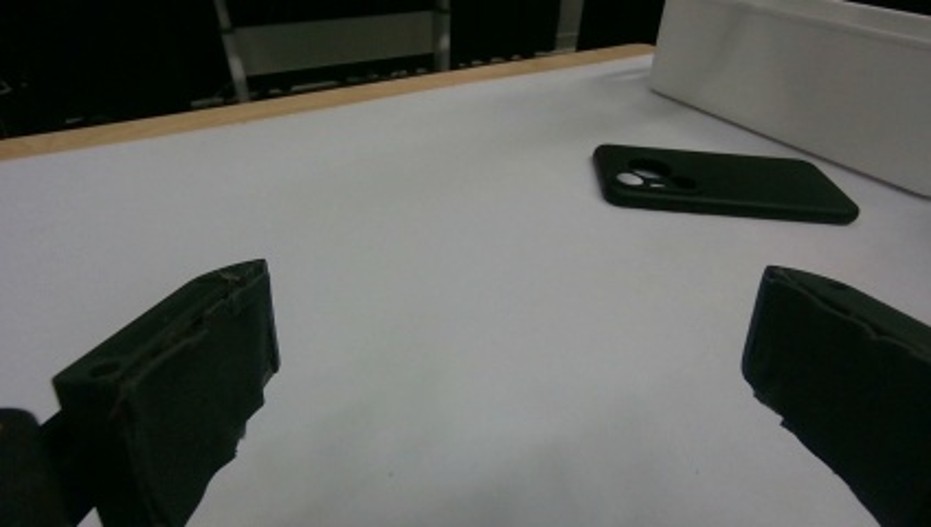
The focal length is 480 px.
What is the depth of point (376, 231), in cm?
27.8
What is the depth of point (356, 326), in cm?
22.1
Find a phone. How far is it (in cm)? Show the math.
Position in the image: (651, 178)
Endpoints: (598, 174), (844, 194)
Size in the image = √((844 − 598)² + (194 − 174)²) = 247 px
True size ≈ 16.4 cm
Depth = focal length × true size ÷ size in the image = 480 × 16.4 ÷ 247 = 31.9 cm
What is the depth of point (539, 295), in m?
0.242
